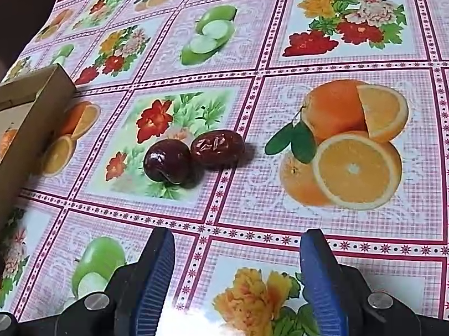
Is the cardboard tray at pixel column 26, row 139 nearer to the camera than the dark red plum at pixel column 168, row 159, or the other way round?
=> Between the dark red plum at pixel column 168, row 159 and the cardboard tray at pixel column 26, row 139, the one more in the foreground is the dark red plum.
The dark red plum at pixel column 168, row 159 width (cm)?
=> The real width of the dark red plum at pixel column 168, row 159 is roughly 3.2 cm.
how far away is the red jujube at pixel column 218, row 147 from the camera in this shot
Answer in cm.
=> In camera coordinates, the red jujube at pixel column 218, row 147 has a depth of 19.2 cm.
